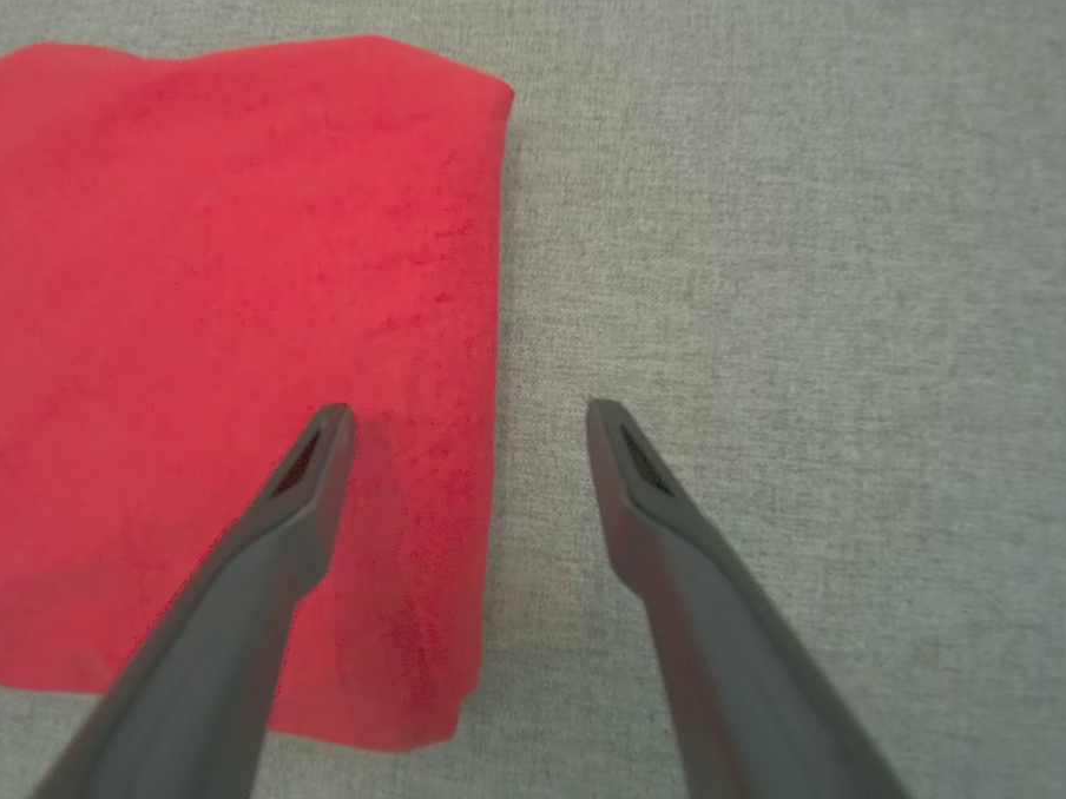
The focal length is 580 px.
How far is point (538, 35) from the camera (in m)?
0.16
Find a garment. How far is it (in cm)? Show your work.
Location: (104, 252)
Edges: (81, 690), (114, 52)
Size in the image = sqrt((114 - 81)**2 + (690 - 52)**2) = 639 px
Real size ~ 15.1 cm
Distance = focal length * real size / size in the image = 580 * 15.1 / 639 = 13.7 cm
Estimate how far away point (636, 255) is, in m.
0.14
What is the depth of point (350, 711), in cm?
11.9
